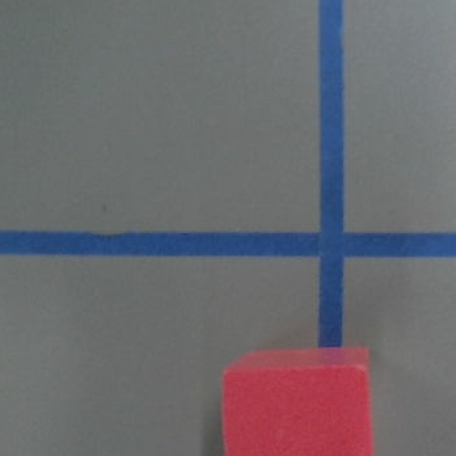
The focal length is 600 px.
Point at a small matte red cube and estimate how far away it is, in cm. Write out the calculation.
Position in the image: (299, 438)
Endpoints: (224, 437), (370, 432)
Apparent size = √((370 − 224)² + (437 − 432)²) = 146 px
Actual size ≈ 4.9 cm
Depth = focal length × actual size / apparent size = 600 × 4.9 / 146 = 20.1 cm
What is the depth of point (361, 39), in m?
0.252
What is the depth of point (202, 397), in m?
0.255
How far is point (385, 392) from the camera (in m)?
0.249
